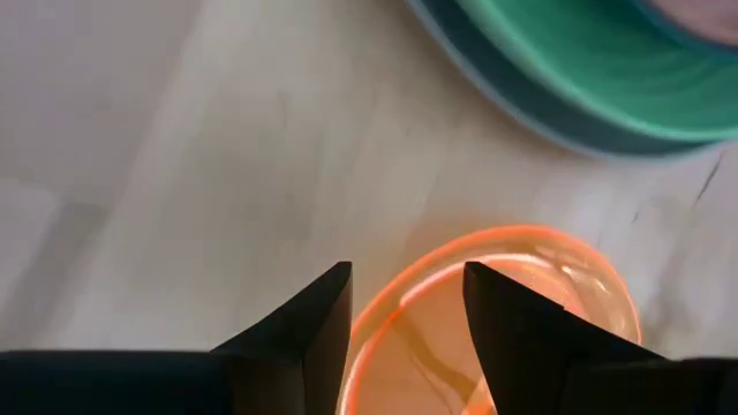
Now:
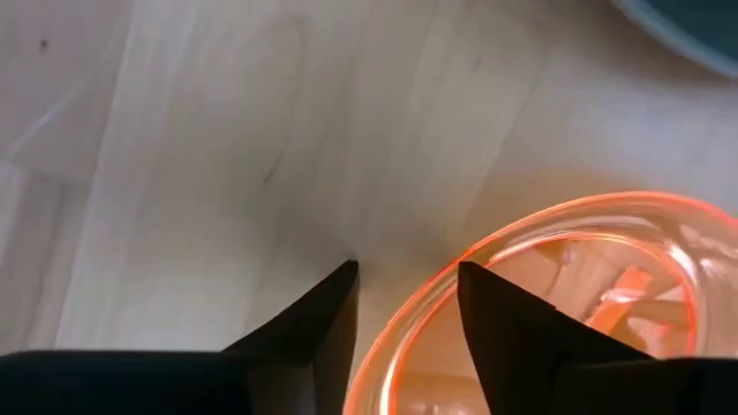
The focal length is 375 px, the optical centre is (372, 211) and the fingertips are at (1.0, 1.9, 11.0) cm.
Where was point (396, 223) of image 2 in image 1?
[356, 251]
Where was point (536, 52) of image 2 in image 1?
[449, 127]
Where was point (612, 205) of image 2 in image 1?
[510, 238]
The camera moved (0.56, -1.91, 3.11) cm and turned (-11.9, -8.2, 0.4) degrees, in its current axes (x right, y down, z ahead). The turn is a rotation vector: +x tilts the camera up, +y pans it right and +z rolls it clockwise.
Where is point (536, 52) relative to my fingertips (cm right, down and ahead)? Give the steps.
Same point in image 1: (449, 127)
Lens distortion: small
Corrected for the turn = (449, 127) rotated by (11.9, 8.2, -0.4) degrees = (514, 33)
Disparity in x = 514 - 536 = -22 px
Pixels from centre = 514 - 372 = 142 px
Depth = (focal length * move right - pixels from centre * move ahead) / disparity = (375 * 0.56 - 142 * 3.11) / (-22) = (210 - 441.62) / (-22) = -231.62 / (-22) = 10.5 cm
Right of the camera = (x - centre x) * depth / focal length = (536 - 372) * 10.5 / 375 = 4.6 cm
Down from the camera = (y - centre y) * depth / focal length = (52 - 211) * 10.5 / 375 = -4.5 cm
From the fingertips = (right, down, depth) - fingertips = (4.6, -4.5, 10.5) - (1.0, 1.9, 11.0) = (3.6, -6.4, -0.5) cm
Would the fingertips close on that exact spot? no
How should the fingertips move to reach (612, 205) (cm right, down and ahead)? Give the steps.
Same point in image 1: (510, 238)
Lens distortion: small
Corrected for the turn = (510, 238) rotated by (11.9, 8.2, -0.4) degrees = (576, 158)
Disparity in y = 158 - 205 = -47 px
Pixels from centre = 158 - 211 = -53 px
Depth = (focal length * move down - pixels from centre * move ahead) / disparity = (375 * (-1.91) - (-53) * 3.11) / (-47) = (-716.25 - (-164.83)) / (-47) = -551.42 / (-47) = 11.7 cm
Right of the camera = (x - centre x) * depth / focal length = (612 - 372) * 11.7 / 375 = 7.5 cm
Down from the camera = (y - centre y) * depth / focal length = (205 - 211) * 11.7 / 375 = -0.2 cm
From the fingertips = (right, down, depth) - fingertips = (7.5, -0.2, 11.7) - (1.0, 1.9, 11.0) = (6.5, -2.1, 0.7) cm
Would the fingertips close on that exact spot? no
